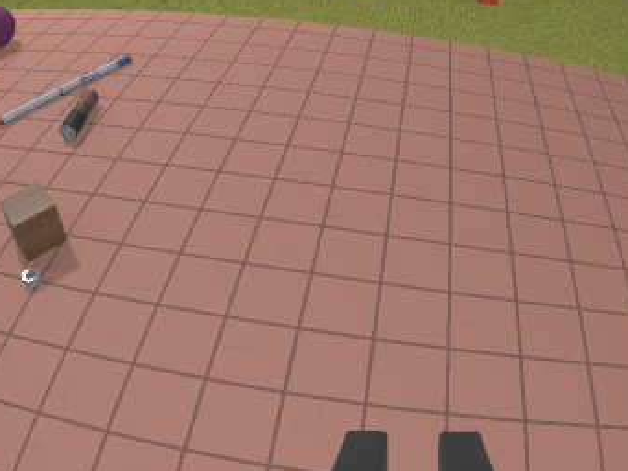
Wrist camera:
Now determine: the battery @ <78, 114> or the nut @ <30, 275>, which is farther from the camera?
battery

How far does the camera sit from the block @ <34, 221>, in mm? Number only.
301

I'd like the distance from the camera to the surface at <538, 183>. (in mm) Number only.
376

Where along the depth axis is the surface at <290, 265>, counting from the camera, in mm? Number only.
315

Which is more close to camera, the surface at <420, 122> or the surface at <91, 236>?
surface at <91, 236>

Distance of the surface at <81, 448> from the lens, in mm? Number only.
233

